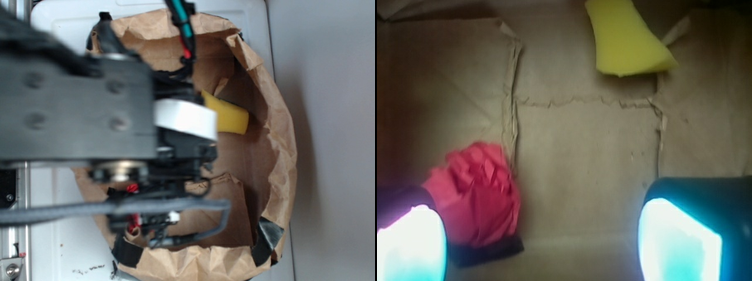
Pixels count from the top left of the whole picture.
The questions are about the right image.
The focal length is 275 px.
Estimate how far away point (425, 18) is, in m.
0.203
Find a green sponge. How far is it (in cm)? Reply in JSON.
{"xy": [624, 31], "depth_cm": 16.7}
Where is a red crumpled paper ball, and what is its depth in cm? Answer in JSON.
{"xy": [478, 191], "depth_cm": 13.7}
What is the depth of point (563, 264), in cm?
18.1
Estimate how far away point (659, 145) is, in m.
0.191
